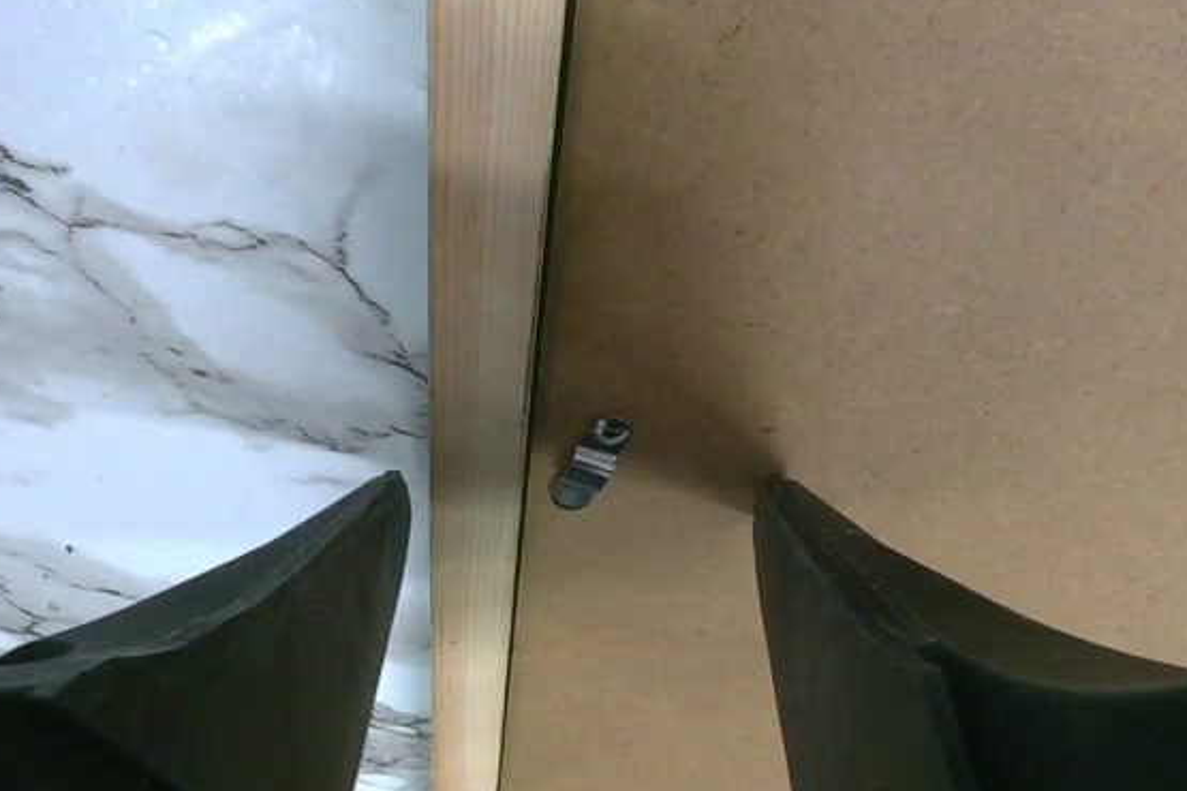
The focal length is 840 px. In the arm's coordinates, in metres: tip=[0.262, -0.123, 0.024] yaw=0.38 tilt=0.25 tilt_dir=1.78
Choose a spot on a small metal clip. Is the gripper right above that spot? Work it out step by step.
Small metal clip: pixel (589, 471)
Where the gripper would land: (585, 477)
Offset right in the image: about 0.001 m
Offset up in the image: about 0.002 m
Image right, in the arm's axes = (cos(yaw), sin(yaw)) = (cos(0.38), sin(0.38)) = (0.929, 0.371)
Image up, in the arm's axes = (-sin(yaw), cos(yaw)) = (-0.371, 0.929)
Move = offset right * image right + offset up * image up = 0.001 * (0.929, 0.371) + 0.002 * (-0.371, 0.929) = (0.000, 0.002) m
New position = tip + move = (0.262, -0.123) + (0.000, 0.002) = (0.262, -0.121) m
Length of the move = sqrt(0.000^2 + 0.002^2) = 0.002 m
Lined up (within 0.02 m)? 0.002 < 0.02, so yes
